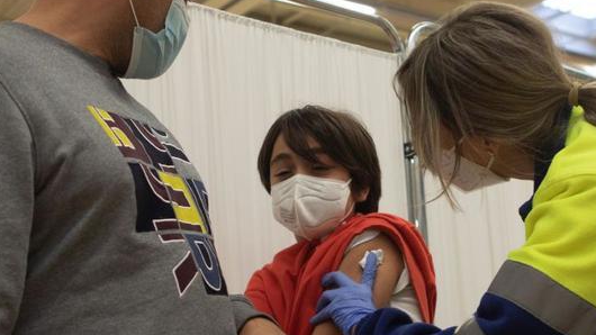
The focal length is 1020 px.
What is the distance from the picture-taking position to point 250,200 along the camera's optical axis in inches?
103

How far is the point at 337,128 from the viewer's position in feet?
6.96

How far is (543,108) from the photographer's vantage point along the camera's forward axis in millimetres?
1565

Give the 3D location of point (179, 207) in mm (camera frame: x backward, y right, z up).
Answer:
(-1371, -158, -54)

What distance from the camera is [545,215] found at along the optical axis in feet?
4.42

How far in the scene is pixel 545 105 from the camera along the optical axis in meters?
1.57

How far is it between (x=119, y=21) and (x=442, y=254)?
1.89m

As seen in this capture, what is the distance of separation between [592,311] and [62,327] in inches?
25.8

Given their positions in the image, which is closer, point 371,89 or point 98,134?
point 98,134

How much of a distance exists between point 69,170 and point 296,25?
922 cm

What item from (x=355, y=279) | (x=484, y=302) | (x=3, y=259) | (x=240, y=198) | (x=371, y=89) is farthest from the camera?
(x=371, y=89)

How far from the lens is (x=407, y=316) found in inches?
61.2

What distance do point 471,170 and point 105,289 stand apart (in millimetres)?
740

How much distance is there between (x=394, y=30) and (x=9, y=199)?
87.2 inches

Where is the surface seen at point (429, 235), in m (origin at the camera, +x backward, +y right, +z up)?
(-3.18, 0.41, -0.21)

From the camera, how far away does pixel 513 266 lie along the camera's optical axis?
1.34 m

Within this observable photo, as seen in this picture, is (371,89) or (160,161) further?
(371,89)

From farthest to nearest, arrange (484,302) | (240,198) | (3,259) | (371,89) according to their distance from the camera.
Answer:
(371,89) → (240,198) → (484,302) → (3,259)

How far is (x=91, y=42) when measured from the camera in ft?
4.95

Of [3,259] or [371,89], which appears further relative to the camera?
[371,89]

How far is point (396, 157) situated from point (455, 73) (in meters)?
1.52

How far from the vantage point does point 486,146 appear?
1.62 m

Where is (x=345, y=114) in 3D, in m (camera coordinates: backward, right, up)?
(-2.18, 0.10, 0.11)
